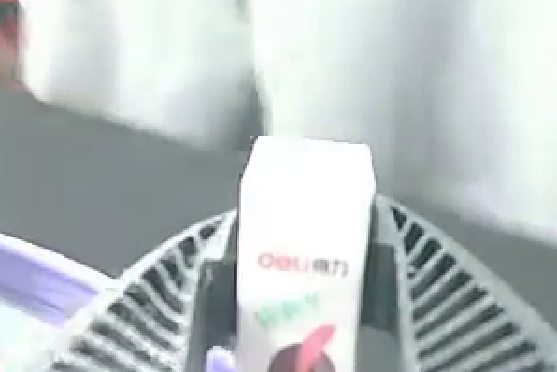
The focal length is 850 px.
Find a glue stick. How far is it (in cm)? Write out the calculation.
Location: (303, 333)
Opposite edges: (237, 336), (355, 346)
Span in pixels = √((355 − 237)² + (346 − 336)²) = 118 px
Real span ≈ 1.7 cm
Depth = focal length × real span / span in pixels = 850 × 1.7 / 118 = 12.2 cm
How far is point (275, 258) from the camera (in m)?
0.12
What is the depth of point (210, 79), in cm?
67.0
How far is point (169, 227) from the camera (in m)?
0.50
